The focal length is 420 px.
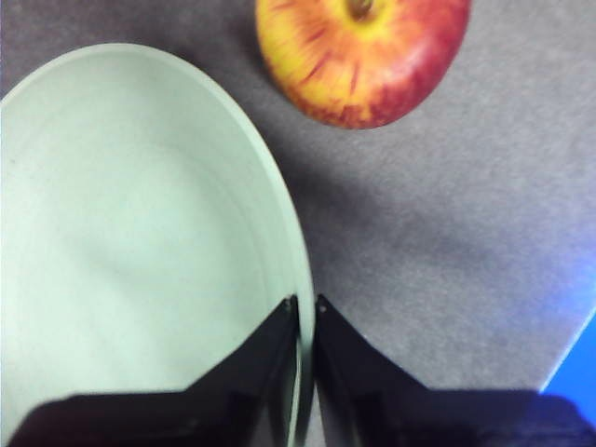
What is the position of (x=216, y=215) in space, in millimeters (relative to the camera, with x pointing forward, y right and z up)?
(176, -37, 4)

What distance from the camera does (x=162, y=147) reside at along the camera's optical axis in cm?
17.8

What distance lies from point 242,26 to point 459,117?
0.106m

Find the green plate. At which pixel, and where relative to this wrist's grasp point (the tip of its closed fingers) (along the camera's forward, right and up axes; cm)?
[141, 251], offset (6.0, -7.4, 1.4)

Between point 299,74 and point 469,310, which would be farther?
point 469,310

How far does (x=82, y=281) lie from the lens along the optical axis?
20.3 centimetres

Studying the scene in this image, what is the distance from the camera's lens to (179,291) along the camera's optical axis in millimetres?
186

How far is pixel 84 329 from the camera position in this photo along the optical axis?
203 millimetres

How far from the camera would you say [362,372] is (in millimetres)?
85

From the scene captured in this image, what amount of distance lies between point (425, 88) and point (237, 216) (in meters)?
0.085

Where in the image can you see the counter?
(467, 234)

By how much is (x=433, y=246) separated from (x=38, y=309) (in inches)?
7.40

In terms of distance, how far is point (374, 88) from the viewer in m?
0.143

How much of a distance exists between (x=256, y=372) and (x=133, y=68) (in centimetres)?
12.4

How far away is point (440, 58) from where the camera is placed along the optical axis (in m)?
0.143

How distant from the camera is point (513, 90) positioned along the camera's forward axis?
0.179m

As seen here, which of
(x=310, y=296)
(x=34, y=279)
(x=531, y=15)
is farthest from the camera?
(x=34, y=279)

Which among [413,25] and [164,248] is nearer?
[413,25]

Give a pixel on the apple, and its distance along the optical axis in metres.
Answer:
(364,57), 0.138 metres

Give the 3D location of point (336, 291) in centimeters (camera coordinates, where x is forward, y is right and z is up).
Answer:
(18.9, 1.4, -3.0)
